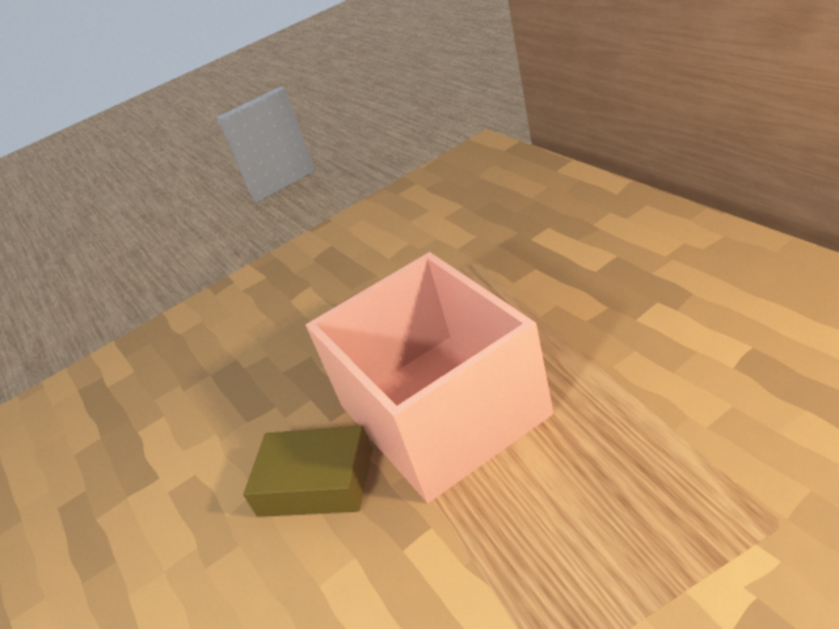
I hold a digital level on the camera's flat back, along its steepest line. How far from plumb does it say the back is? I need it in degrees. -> Approx. 37 deg
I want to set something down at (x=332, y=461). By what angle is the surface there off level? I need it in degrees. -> Approx. 0 deg
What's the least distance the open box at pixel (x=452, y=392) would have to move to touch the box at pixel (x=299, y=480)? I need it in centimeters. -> Approx. 0.5 cm
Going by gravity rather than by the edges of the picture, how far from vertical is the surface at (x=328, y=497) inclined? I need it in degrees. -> Approx. 0 deg
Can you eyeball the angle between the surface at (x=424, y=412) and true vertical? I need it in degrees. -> Approx. 0 deg
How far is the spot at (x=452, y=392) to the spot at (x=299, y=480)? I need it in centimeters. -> Approx. 16.6 cm
